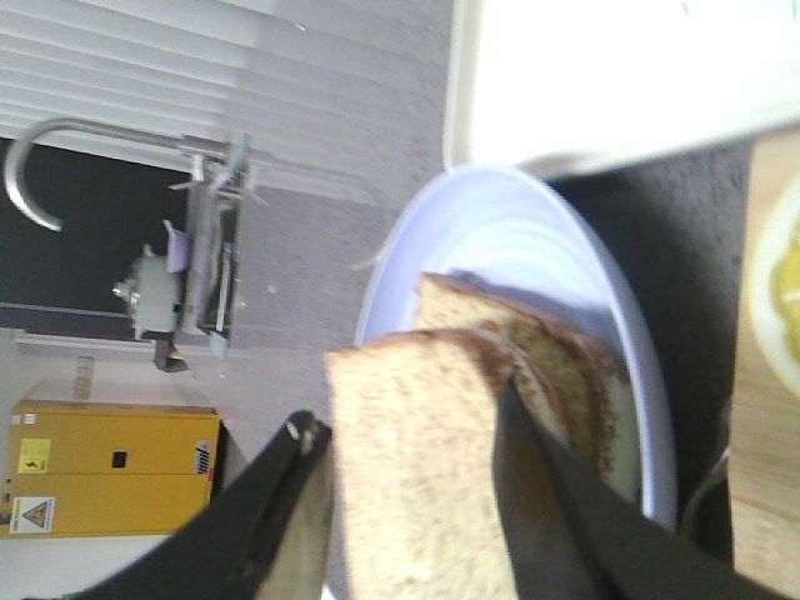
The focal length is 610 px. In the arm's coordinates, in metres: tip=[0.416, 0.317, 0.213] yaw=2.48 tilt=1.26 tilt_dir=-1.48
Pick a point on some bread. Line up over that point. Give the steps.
Bread: pixel (415, 394)
Going straight down, the gripper lands at: (719, 472)
Offset right in the image ≈ -0.067 m
Offset up in the image ≈ 0.030 m
Image right, in the arm's axes = (cos(yaw), sin(yaw)) = (cos(2.48), sin(2.48)) = (-0.789, 0.614)
Image up, in the arm's axes = (-sin(yaw), cos(yaw)) = (-0.614, -0.789)
Move = offset right × image right + offset up × image up = -0.067 × (-0.789, 0.614) + 0.030 × (-0.614, -0.789) = (0.034, -0.065) m
Target = tip + move = (0.416, 0.317) + (0.034, -0.065) = (0.450, 0.252) m
Length of the move = √(0.034² + (-0.065)²) = 0.073 m
Lined up to begin with (within 0.02 m)? 0.073 ≥ 0.02, so no
